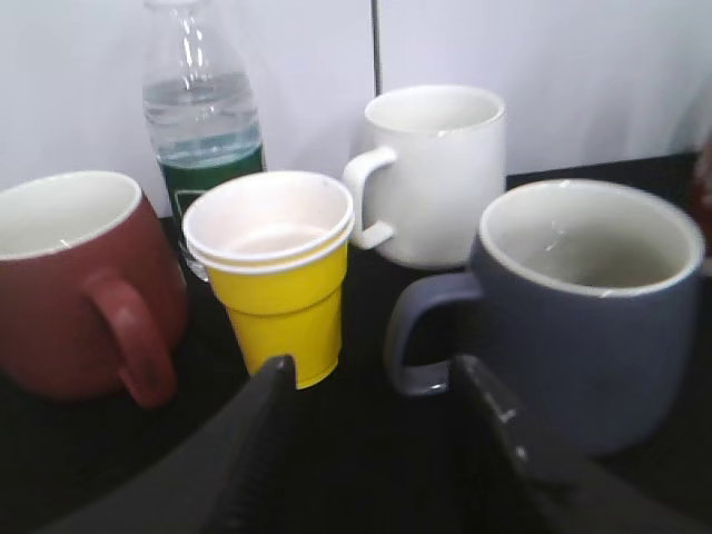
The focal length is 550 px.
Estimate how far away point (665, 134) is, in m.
0.435
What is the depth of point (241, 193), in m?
0.267
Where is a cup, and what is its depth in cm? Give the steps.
Position in the image: (590, 305)
Opposite edges: (462, 273), (689, 346)
Size in pixels = sqrt((689 - 462)**2 + (346 - 273)**2) = 238 px
True size ~ 8.8 cm
Depth = focal length * true size / size in pixels = 550 * 8.8 / 238 = 20.3 cm
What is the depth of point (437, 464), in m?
0.228
